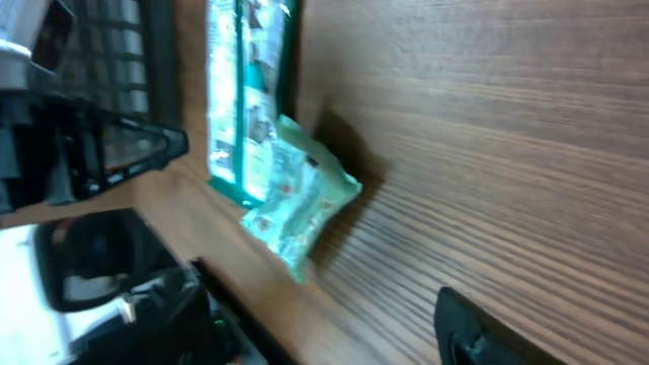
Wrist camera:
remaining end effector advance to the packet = 6 inches
